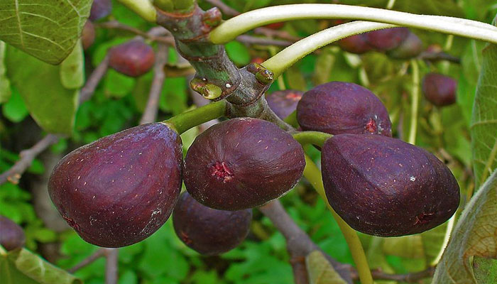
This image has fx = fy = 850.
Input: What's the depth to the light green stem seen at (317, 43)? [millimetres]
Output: It's 316 millimetres away.
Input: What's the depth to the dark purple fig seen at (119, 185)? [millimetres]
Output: It's 312 millimetres away.
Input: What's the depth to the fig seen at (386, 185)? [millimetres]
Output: It's 319 millimetres away.
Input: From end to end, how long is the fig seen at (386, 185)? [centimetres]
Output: Roughly 5.4 centimetres at its longest.
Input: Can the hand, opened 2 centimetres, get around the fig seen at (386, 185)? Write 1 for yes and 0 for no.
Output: 0
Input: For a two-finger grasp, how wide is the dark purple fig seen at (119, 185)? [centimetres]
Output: Around 4.0 centimetres across.
